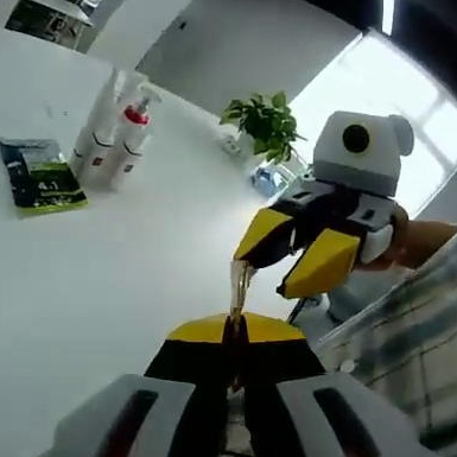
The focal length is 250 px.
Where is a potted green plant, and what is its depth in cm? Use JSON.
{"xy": [264, 119], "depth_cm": 106.2}
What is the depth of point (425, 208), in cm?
192.5
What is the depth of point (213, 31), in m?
2.696
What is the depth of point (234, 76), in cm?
263.1
